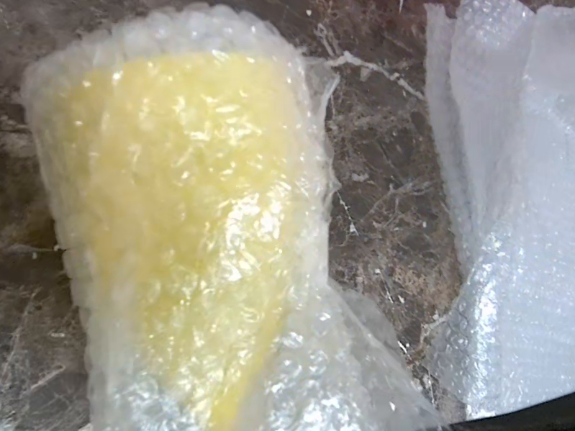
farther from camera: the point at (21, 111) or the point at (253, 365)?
The more distant is the point at (21, 111).
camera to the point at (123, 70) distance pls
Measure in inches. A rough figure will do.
Approximately 5 inches.
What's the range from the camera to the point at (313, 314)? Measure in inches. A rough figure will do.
That's 6 inches.
